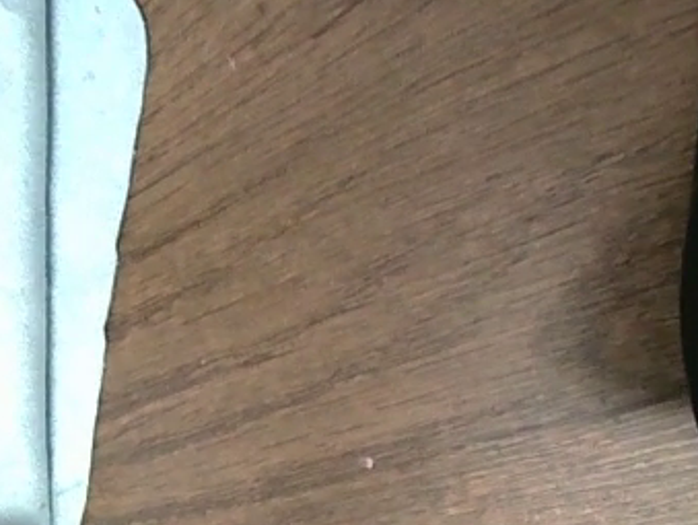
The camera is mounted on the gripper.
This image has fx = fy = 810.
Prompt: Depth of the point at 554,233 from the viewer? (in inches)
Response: roughly 4.1 in

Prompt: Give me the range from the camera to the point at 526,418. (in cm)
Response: roughly 11.6 cm

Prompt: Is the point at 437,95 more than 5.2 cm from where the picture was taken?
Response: yes

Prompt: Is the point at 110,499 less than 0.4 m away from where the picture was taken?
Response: yes

